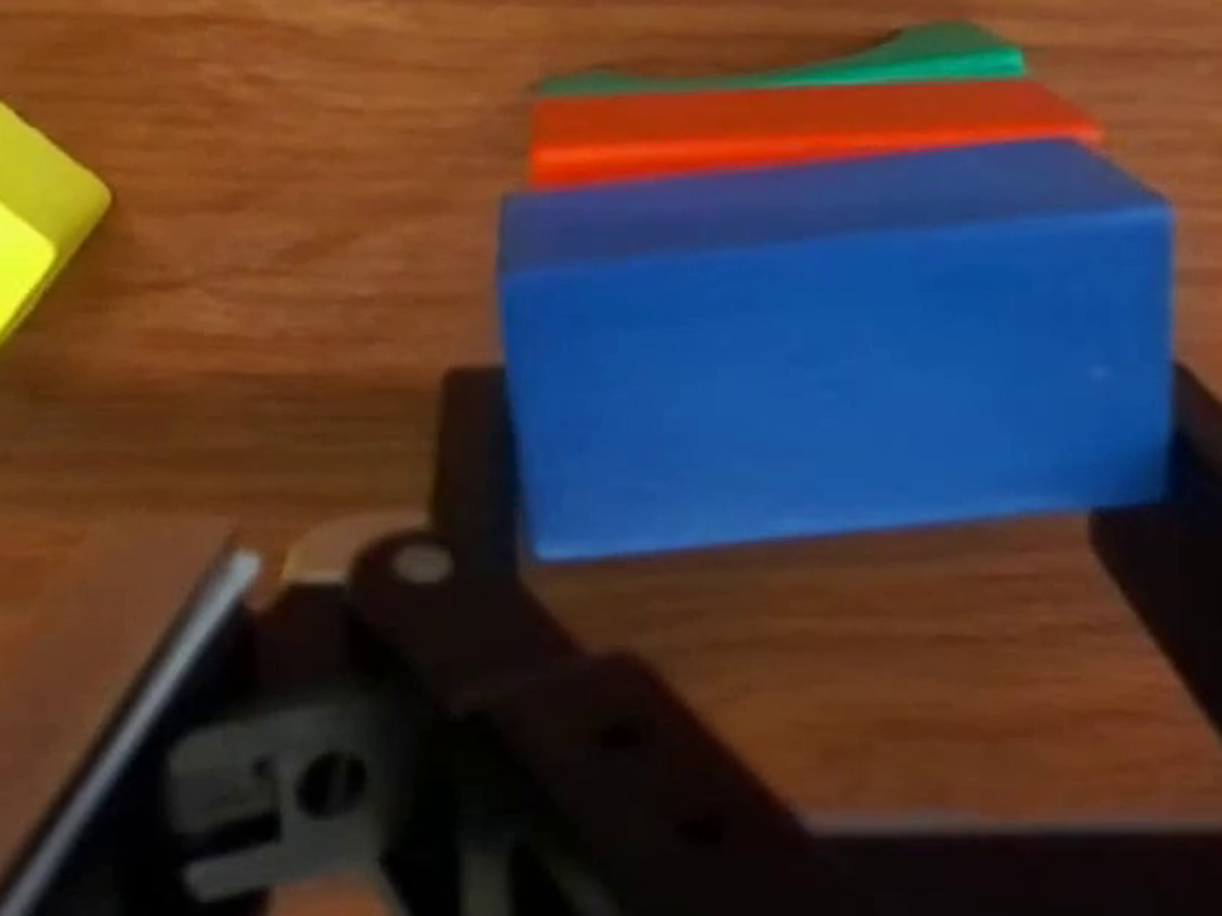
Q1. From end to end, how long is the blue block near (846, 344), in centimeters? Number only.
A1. 6.1

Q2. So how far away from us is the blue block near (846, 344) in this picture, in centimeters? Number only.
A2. 14.9

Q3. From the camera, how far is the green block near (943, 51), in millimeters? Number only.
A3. 214

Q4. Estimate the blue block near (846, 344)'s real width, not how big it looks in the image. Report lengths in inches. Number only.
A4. 1.5

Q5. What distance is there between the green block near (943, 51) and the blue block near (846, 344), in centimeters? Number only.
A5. 7.9

